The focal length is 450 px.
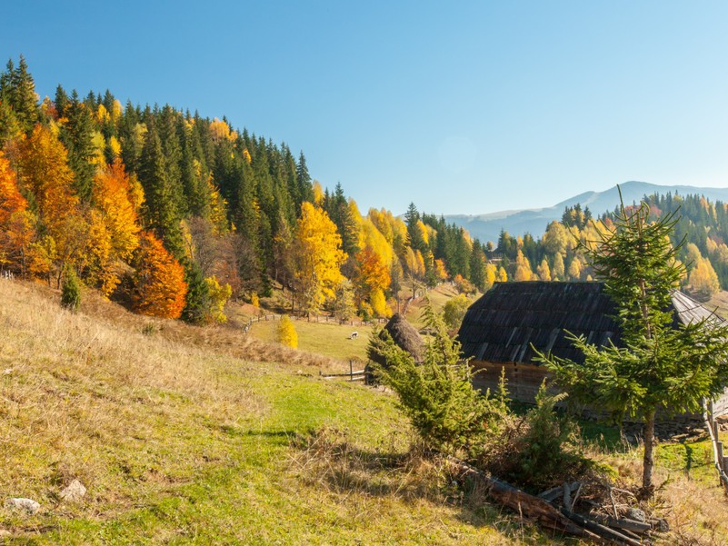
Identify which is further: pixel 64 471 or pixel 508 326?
pixel 508 326

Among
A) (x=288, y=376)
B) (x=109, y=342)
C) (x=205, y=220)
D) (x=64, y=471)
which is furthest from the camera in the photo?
(x=205, y=220)

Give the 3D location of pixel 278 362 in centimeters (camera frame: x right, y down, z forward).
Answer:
(-491, 517, 2556)

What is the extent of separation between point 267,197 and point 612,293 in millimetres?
67733

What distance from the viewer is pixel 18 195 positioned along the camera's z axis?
3580 centimetres

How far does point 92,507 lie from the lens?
583 centimetres

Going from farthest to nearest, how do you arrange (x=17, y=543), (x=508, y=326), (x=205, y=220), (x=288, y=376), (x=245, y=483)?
1. (x=205, y=220)
2. (x=508, y=326)
3. (x=288, y=376)
4. (x=245, y=483)
5. (x=17, y=543)

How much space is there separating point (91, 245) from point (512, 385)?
3658 centimetres

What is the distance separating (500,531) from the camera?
7.68 meters

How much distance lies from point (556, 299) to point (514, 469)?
17502mm

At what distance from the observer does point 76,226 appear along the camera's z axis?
37552mm

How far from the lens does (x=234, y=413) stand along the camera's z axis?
11243 mm

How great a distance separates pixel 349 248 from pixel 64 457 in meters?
73.4

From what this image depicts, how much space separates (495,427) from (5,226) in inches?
1600

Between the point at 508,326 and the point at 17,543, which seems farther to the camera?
the point at 508,326

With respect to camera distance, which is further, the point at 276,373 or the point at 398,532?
the point at 276,373

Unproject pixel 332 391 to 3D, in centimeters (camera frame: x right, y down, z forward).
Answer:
(-124, 459, 1732)

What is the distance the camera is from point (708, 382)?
8665 mm

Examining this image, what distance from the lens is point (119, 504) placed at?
608cm

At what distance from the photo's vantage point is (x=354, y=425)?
12.7 meters

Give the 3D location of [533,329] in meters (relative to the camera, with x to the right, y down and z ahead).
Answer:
(9.28, 3.10, 24.59)

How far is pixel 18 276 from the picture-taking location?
119 ft

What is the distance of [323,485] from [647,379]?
697cm
